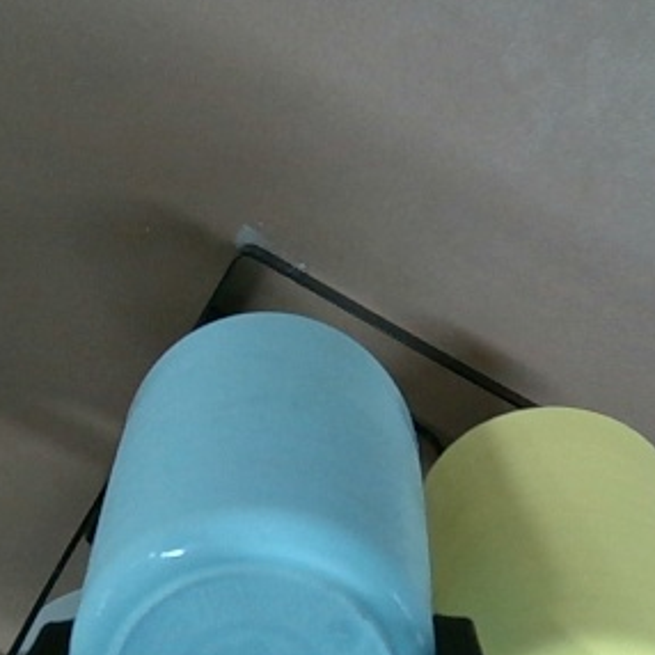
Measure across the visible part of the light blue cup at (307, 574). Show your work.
True span ≈ 5.4 cm
Edges: (88, 574), (427, 574)
Span in pixels = 427 - 88 = 339 px
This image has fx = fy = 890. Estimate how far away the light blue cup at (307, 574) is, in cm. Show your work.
Distance = focal length · true span / span in pixels = 890 · 5.4 / 339 = 14.2 cm
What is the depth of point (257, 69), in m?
0.30
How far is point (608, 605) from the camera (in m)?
0.19
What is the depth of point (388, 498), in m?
0.15
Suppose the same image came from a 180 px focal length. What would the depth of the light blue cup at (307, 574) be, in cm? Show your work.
Distance = focal length · true span / span in pixels = 180 · 5.4 / 339 = 2.9 cm
